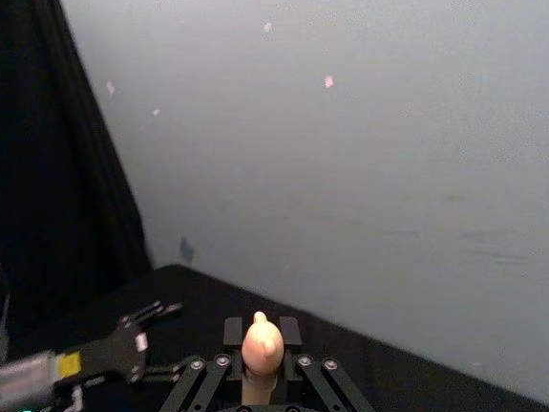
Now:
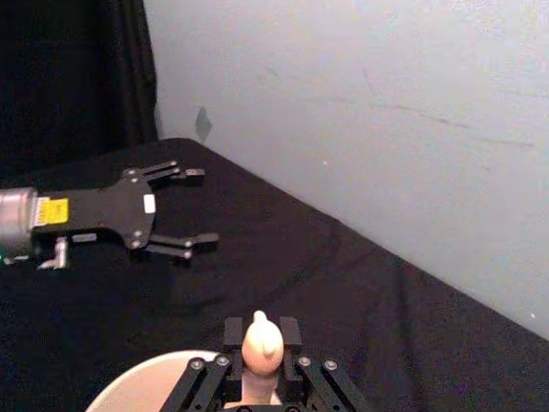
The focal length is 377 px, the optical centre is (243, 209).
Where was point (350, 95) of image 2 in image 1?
[287, 214]
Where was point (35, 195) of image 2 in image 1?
[53, 355]
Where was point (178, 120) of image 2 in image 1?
[166, 250]
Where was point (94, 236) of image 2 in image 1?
[102, 378]
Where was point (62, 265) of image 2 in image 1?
[78, 409]
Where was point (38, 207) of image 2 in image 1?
[57, 365]
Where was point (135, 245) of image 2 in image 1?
[134, 379]
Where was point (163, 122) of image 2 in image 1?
[154, 253]
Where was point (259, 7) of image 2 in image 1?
[206, 159]
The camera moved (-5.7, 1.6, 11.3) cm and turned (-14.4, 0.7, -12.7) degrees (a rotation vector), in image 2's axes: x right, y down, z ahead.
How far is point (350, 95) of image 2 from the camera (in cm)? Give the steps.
In image 1: (287, 214)
Lens distortion: small
With the camera's turn undone = (287, 214) rotated by (14.4, -0.7, 12.7) degrees = (292, 128)
Disparity in x = 292 − 350 = -58 px
Pixels from centre = 292 − 243 = 49 px
Depth = (focal length × move right − pixels from centre × move ahead) / disparity = (377 × (-5.7) − 49 × 11.3) / (-58) = (-2148.9 − 553.7) / (-58) = -2702.6 / (-58) = 46.6 cm
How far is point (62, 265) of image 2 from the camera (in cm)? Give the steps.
In image 1: (78, 409)
Lens distortion: small
With the camera's turn undone = (78, 409) rotated by (14.4, -0.7, 12.7) degrees = (59, 264)
Disparity in x = 59 − 62 = -3 px, too small to triangulate
Depth by eye ≈ 29.1 cm
